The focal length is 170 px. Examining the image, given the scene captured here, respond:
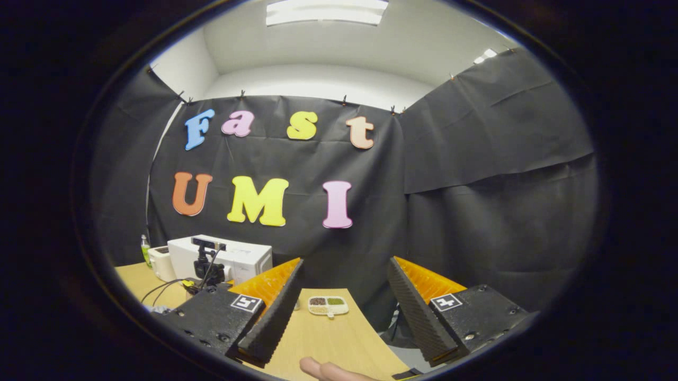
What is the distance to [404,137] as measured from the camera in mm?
1158

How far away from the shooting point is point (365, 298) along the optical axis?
0.956 metres

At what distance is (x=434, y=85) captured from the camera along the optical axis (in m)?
1.888

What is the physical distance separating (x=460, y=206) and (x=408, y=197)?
17.05 inches

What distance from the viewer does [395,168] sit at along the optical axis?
3.727 feet

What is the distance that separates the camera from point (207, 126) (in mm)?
911

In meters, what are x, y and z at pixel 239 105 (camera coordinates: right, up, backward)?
(-0.813, 0.815, -1.009)

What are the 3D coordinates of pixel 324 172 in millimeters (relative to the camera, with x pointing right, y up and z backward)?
(-100, 155, -1079)

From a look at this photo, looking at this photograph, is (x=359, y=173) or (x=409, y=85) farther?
(x=409, y=85)

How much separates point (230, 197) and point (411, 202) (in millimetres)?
1150

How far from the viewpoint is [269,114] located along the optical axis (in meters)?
1.052

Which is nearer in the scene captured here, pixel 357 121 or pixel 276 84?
pixel 357 121

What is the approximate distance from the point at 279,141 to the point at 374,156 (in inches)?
25.92

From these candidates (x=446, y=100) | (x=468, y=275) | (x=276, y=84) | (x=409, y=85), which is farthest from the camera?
(x=409, y=85)

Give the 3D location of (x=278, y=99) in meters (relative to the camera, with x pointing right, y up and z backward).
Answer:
(-0.489, 0.854, -1.086)

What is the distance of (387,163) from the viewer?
3.778ft

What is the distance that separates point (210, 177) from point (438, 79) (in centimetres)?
321.0

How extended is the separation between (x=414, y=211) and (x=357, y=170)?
1.553ft

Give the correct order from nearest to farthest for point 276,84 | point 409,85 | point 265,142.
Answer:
point 265,142, point 276,84, point 409,85

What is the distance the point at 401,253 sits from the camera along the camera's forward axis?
40.10 inches

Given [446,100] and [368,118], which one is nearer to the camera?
[446,100]

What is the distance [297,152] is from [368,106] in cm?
76.2

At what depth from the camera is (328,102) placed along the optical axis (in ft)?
3.956
